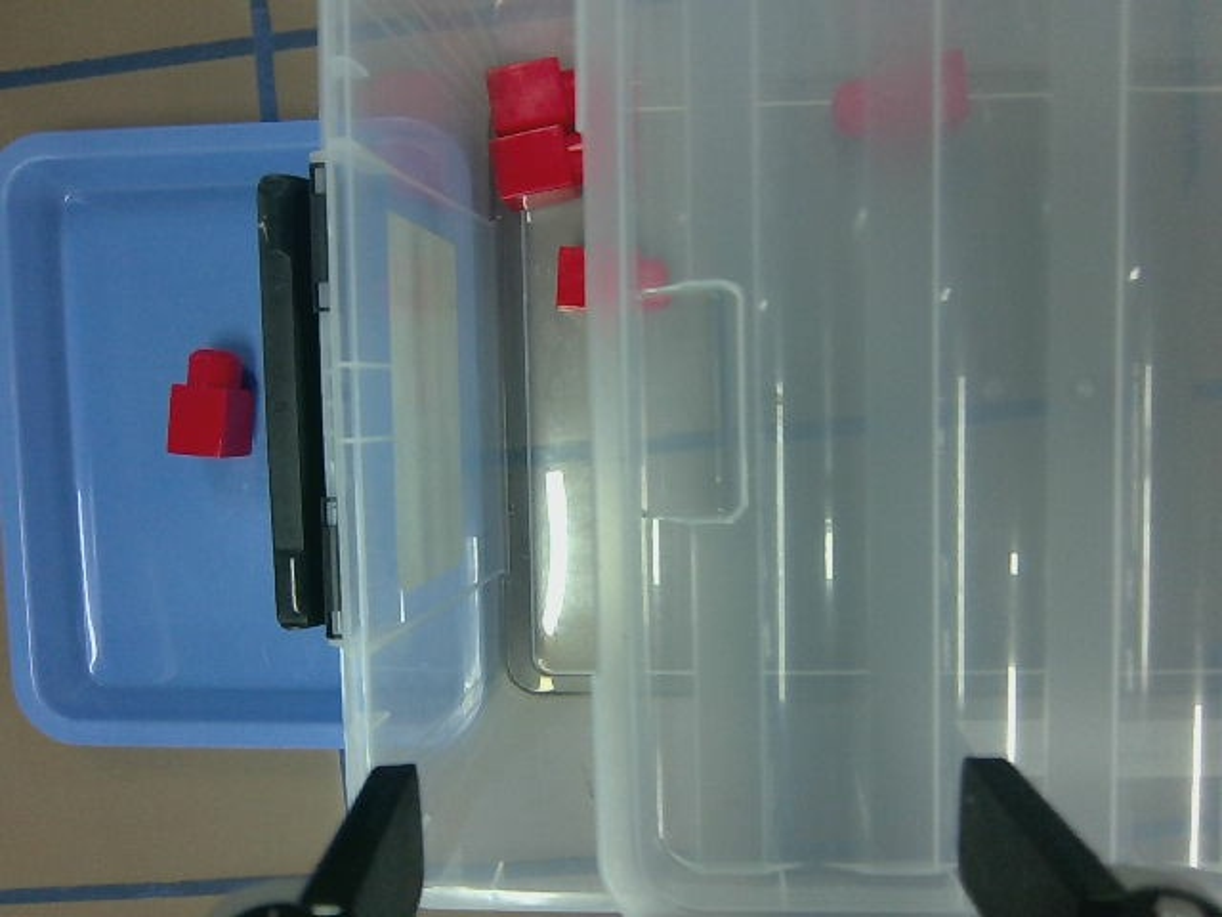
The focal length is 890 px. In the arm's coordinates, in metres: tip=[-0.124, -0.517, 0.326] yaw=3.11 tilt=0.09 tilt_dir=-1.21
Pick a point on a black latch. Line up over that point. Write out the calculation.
Black latch: at (291, 201)
Spot straight below the gripper: (666, 554)
Error right in the image ≈ -0.127 m
Error up in the image ≈ 0.145 m
Image right, in the arm's axes = (cos(yaw), sin(yaw)) = (cos(3.11), sin(3.11)) = (-1.000, 0.032)
Image up, in the arm's axes = (-sin(yaw), cos(yaw)) = (-0.032, -1.000)
Move = error right * image right + error up * image up = -0.127 * (-1.000, 0.032) + 0.145 * (-0.032, -1.000) = (0.122, -0.149) m
New position = tip + move = (-0.124, -0.517) + (0.122, -0.149) = (-0.002, -0.666) m
Distance to move = sqrt(0.122^2 + (-0.149)^2) = 0.193 m
Lined up before the move (within 0.02 m)? 0.193 >= 0.02, so no
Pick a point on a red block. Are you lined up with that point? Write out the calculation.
Red block: at (210, 409)
Spot straight below the gripper: (666, 554)
Error right in the image ≈ -0.238 m
Error up in the image ≈ 0.082 m
Image right, in the arm's axes = (cos(yaw), sin(yaw)) = (cos(3.11), sin(3.11)) = (-1.000, 0.032)
Image up, in the arm's axes = (-sin(yaw), cos(yaw)) = (-0.032, -1.000)
Move = error right * image right + error up * image up = -0.238 * (-1.000, 0.032) + 0.082 * (-0.032, -1.000) = (0.235, -0.090) m
New position = tip + move = (-0.124, -0.517) + (0.235, -0.090) = (0.111, -0.607) m
Distance to move = sqrt(0.235^2 + (-0.090)^2) = 0.252 m
Lined up (within 0.02 m)? 0.252 >= 0.02, so no
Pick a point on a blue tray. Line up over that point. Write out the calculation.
Blue tray: at (146, 639)
Spot straight below the gripper: (666, 554)
Error right in the image ≈ -0.289 m
Error up in the image ≈ -0.044 m
Image right, in the arm's axes = (cos(yaw), sin(yaw)) = (cos(3.11), sin(3.11)) = (-1.000, 0.032)
Image up, in the arm's axes = (-sin(yaw), cos(yaw)) = (-0.032, -1.000)
Move = error right * image right + error up * image up = -0.289 * (-1.000, 0.032) + (-0.044) * (-0.032, -1.000) = (0.290, 0.035) m
New position = tip + move = (-0.124, -0.517) + (0.290, 0.035) = (0.166, -0.482) m
Distance to move = sqrt(0.290^2 + 0.035^2) = 0.292 m
Lined up before the move (within 0.02 m)? 0.292 >= 0.02, so no
